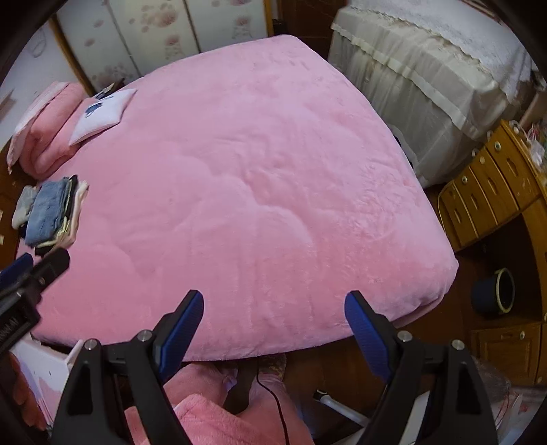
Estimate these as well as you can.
Give me the direct distance from the wide pink plush bed cover at 246,192 to the spot at 148,206. In centimetres, please. Format: JSON -> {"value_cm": 29.4}
From where this photo was taken, how far away is the wide pink plush bed cover at 246,192? In centimetres, please. Format: JSON -> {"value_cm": 50.7}
Assess if the spot at 300,363 is at a larger distance from the camera than the spot at 394,286. Format: JSON -> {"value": true}
For this photo, is the spot at 341,74 or the spot at 346,249 closer to the camera? Format: JSON -> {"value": "spot at 346,249"}
Could you estimate how far the spot at 148,206 is from the camera? In centimetres, please. Format: JSON -> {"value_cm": 52.3}
Determine the additional camera distance of the spot at 416,148 over the spot at 283,91. In centimetres, please. Format: JSON -> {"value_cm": 28.8}
